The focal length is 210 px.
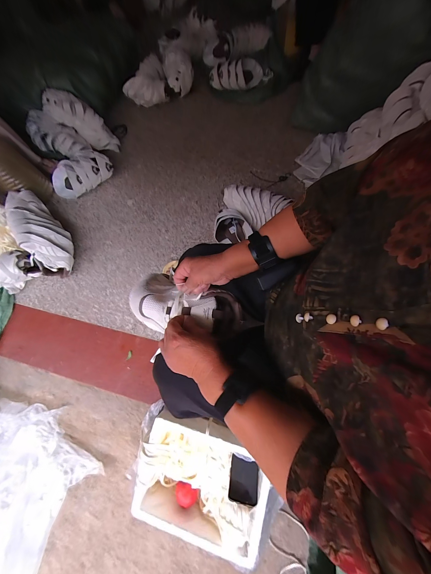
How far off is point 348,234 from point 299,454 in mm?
250

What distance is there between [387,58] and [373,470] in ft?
3.19

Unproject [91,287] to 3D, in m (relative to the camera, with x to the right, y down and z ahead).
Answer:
(-0.550, -0.006, 0.983)

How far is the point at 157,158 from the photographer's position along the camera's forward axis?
1213 mm

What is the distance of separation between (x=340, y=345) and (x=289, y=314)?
0.466ft

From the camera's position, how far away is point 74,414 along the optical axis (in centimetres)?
85.3

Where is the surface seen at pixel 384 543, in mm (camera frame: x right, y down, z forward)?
(127, 191, 167)

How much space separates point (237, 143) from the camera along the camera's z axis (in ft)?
3.55

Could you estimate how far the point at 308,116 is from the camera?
0.93 m

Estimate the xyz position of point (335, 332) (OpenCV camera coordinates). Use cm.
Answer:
(12.3, 4.5, 21.7)

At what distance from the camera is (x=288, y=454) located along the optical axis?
0.25 m

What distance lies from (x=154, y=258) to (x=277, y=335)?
0.77 metres

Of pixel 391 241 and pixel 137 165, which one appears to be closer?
pixel 391 241

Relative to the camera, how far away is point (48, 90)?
3.762 ft

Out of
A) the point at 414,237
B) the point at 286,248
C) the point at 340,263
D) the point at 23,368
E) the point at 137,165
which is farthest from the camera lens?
the point at 137,165

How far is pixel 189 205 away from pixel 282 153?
1.847 feet

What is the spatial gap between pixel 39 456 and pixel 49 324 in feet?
1.54

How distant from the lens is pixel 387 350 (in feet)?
0.58

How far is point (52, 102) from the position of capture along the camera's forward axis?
3.786 ft

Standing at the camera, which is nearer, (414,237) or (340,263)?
(414,237)

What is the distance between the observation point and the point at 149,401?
2.639 ft

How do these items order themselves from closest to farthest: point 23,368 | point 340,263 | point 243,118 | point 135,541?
point 340,263 < point 135,541 < point 23,368 < point 243,118

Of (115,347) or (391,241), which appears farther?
(115,347)
